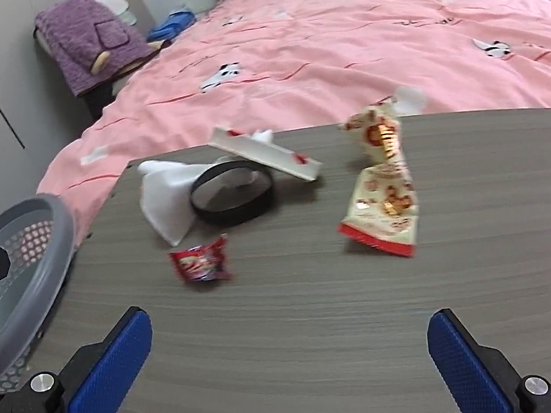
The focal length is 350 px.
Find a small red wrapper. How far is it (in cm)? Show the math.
Pixel: (202, 266)
Edge pixels: (197, 246), (209, 281)
Span in pixels = sqrt((209 - 197)**2 + (281 - 246)**2) = 37 px
Physical span ~ 2.4 cm
Depth = focal length * physical span / span in pixels = 350 * 2.4 / 37 = 22.7 cm
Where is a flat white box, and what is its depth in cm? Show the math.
Pixel: (268, 155)
Edge pixels: (213, 134), (319, 173)
Span in pixels = sqrt((319 - 213)**2 + (173 - 134)**2) = 113 px
Physical span ~ 8.8 cm
Depth = focal length * physical span / span in pixels = 350 * 8.8 / 113 = 27.3 cm
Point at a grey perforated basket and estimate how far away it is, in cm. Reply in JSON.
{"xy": [18, 282], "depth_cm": 38.9}
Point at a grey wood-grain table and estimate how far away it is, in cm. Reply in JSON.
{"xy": [489, 260], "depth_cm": 18.5}
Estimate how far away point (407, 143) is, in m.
0.28
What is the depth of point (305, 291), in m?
0.21
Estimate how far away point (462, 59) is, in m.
0.49
